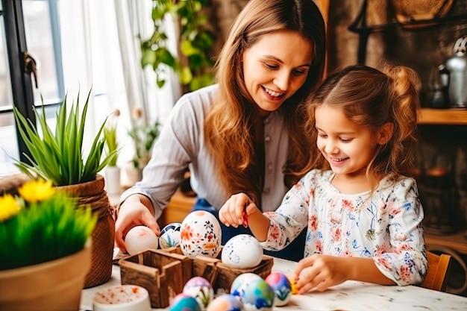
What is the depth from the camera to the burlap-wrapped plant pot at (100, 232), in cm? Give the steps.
Edges: (79, 183), (105, 282)
Physical span across the view ≈ 21.7 cm
Span in pixels = √((105 − 79)² + (282 − 183)²) = 102 px
Focal length ≈ 500 px
Depth = focal length × physical span ÷ span in pixels = 500 × 21.7 ÷ 102 = 106.4 cm
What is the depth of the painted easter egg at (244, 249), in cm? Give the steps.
Edges: (221, 251), (263, 251)
Physical span across the view ≈ 8.2 cm
Span in pixels = 263 − 221 = 42 px
Depth = focal length × physical span ÷ span in pixels = 500 × 8.2 ÷ 42 = 97.6 cm
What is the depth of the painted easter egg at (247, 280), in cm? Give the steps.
Edges: (230, 293), (256, 274)
Physical span across the view ≈ 5.8 cm
Span in pixels = √((256 − 230)² + (293 − 274)²) = 32 px
Depth = focal length × physical span ÷ span in pixels = 500 × 5.8 ÷ 32 = 90.6 cm
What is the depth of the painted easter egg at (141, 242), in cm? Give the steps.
Edges: (124, 240), (158, 240)
Physical span across the view ≈ 7.6 cm
Span in pixels = 158 − 124 = 34 px
Depth = focal length × physical span ÷ span in pixels = 500 × 7.6 ÷ 34 = 111.8 cm
